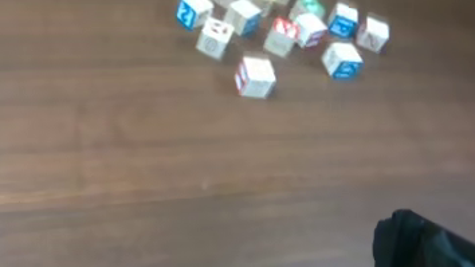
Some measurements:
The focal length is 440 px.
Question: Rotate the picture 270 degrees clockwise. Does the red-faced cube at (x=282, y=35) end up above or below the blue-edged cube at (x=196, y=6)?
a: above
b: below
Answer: a: above

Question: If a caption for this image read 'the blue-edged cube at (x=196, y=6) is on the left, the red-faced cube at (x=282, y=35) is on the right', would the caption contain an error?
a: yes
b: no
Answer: b: no

